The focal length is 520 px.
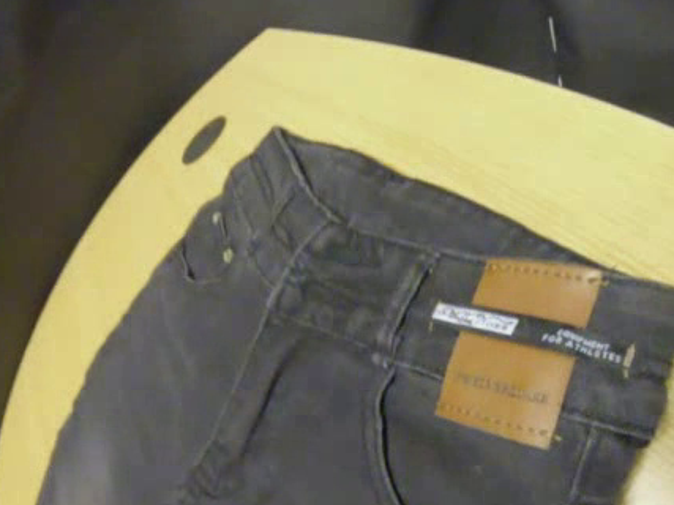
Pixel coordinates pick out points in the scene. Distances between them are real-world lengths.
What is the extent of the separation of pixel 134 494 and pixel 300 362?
161 millimetres

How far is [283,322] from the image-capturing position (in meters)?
0.234

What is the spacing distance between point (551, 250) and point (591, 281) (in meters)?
0.021

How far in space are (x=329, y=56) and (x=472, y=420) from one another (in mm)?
337

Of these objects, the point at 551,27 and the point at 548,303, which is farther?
the point at 551,27

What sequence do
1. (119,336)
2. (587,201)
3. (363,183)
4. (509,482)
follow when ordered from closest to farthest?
1. (509,482)
2. (587,201)
3. (363,183)
4. (119,336)

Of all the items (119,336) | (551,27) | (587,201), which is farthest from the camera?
(551,27)

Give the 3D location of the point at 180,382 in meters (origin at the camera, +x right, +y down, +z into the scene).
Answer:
(-0.092, 0.075, 0.270)

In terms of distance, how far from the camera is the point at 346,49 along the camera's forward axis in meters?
0.371

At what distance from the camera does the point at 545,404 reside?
142 mm

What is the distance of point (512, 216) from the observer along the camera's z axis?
18.7cm

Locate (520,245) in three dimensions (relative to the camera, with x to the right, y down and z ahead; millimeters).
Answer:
(66, -4, 177)

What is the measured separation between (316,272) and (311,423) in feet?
0.251

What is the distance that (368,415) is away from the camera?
18.2 centimetres

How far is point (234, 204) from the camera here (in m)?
0.321

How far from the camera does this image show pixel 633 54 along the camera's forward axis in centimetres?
68.8

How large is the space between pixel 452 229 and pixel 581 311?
6.8 cm

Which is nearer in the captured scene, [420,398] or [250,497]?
[420,398]

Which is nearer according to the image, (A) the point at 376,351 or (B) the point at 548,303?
(B) the point at 548,303

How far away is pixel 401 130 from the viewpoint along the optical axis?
260 mm

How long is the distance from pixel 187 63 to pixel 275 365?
0.498 metres

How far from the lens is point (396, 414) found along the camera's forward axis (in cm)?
17.6

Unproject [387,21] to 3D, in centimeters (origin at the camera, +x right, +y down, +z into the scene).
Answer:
(3.5, -34.7, 61.5)
